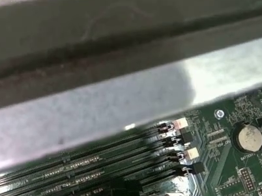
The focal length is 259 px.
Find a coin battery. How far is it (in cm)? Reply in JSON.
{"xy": [248, 138], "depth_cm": 19.0}
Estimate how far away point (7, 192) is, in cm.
16.3
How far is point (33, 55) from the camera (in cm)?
3.0
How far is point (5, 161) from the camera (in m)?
0.029
